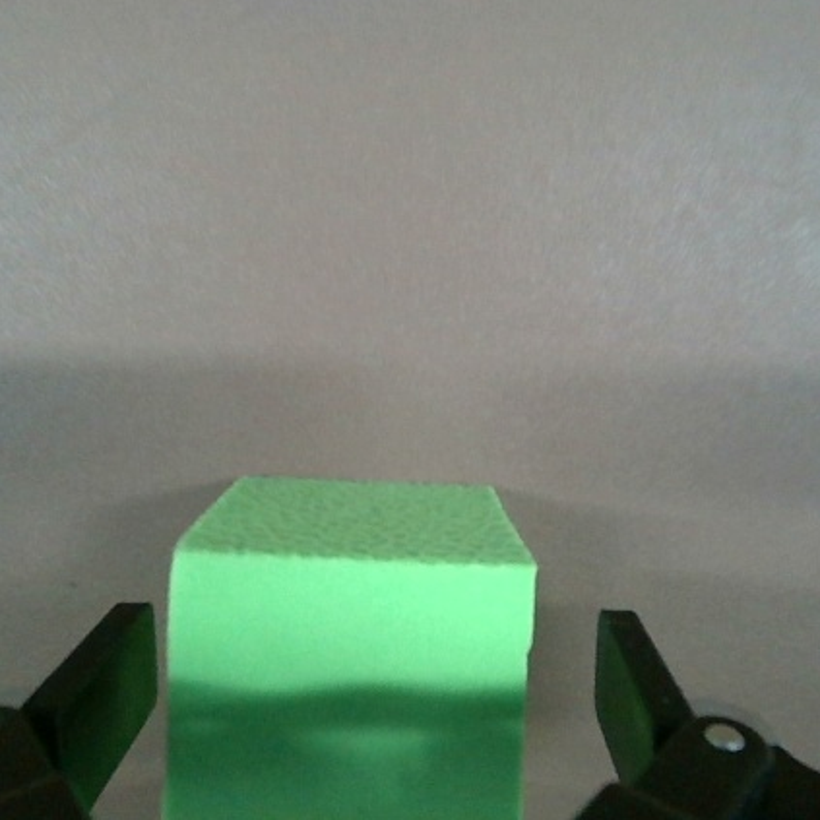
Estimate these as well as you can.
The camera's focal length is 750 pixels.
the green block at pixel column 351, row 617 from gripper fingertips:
54 millimetres
